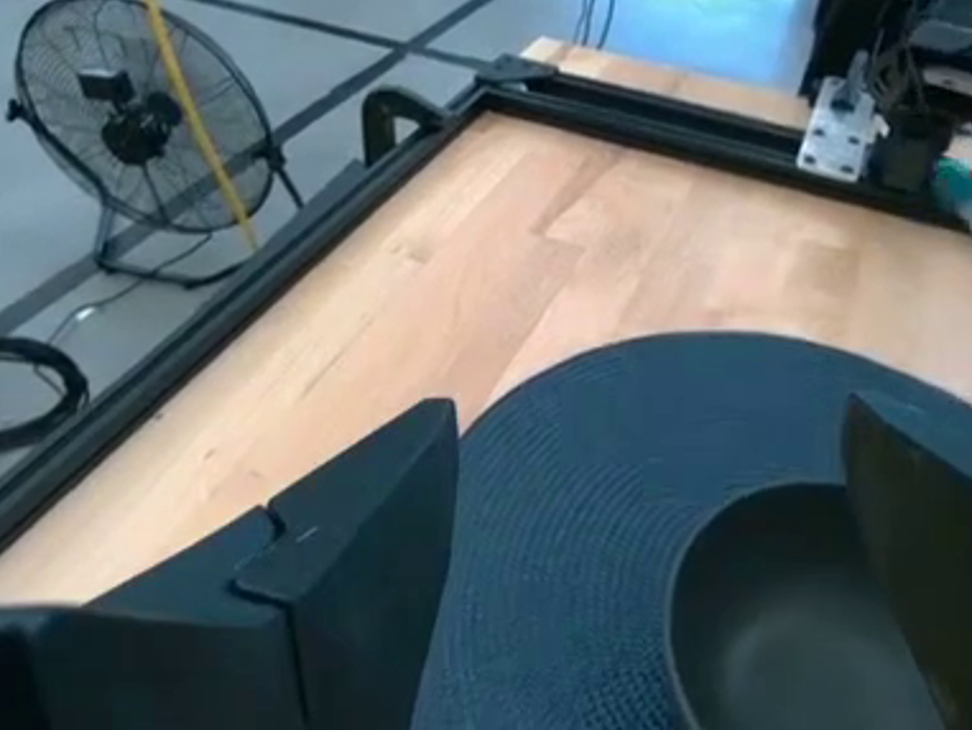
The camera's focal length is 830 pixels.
the bowl seen at column 817, row 603 L/R of the jaws: right
the bowl seen at column 817, row 603 forward separation from the fingertips along the gripper's axis: 7.4 in
Vertical direction from the tool axis to the bowl seen at column 817, row 603 in wrist view: down
